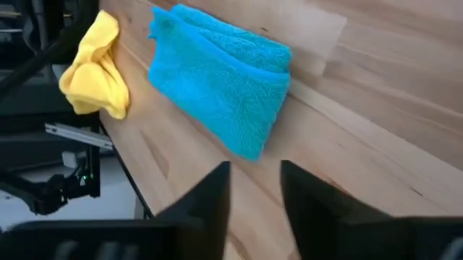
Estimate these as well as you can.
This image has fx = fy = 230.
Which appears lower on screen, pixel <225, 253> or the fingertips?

pixel <225, 253>

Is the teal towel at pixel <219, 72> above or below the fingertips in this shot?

above

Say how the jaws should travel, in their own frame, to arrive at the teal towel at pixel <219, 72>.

left 2.4 centimetres, up 3.5 centimetres and forward 8.8 centimetres

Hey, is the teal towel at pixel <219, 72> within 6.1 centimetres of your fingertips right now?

no

